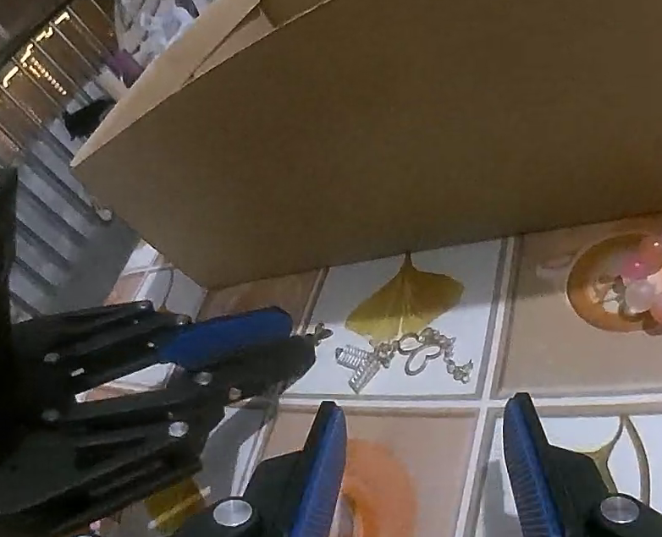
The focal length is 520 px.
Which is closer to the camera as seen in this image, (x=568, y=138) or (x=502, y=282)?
(x=568, y=138)

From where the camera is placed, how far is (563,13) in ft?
0.35

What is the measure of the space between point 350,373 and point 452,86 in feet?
0.37

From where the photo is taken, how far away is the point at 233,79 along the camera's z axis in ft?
0.53

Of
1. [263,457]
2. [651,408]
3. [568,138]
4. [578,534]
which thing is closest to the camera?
[578,534]

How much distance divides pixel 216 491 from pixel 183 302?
0.487 feet

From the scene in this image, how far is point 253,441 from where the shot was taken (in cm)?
21.1

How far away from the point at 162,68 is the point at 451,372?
263mm

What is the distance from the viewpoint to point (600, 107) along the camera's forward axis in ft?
0.42

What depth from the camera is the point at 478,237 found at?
196mm

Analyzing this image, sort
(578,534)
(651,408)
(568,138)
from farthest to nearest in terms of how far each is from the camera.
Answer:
(568,138) → (651,408) → (578,534)

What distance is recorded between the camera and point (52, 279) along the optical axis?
2339 millimetres

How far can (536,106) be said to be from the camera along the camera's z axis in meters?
0.14

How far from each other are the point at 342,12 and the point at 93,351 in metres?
0.17

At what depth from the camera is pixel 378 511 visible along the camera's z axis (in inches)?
6.11

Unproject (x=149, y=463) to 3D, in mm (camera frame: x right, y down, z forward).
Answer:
(-61, 61, 153)

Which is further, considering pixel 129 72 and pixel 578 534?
pixel 129 72

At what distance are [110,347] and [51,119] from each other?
8.700 feet

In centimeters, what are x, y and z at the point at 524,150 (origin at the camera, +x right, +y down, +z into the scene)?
(5.9, -3.8, 15.1)

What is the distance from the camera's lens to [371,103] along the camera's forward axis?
6.09 inches

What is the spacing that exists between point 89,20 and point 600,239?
2.98m

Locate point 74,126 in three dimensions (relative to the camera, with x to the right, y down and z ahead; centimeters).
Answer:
(-113.8, -61.2, 201.7)

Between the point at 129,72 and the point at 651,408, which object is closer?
the point at 651,408
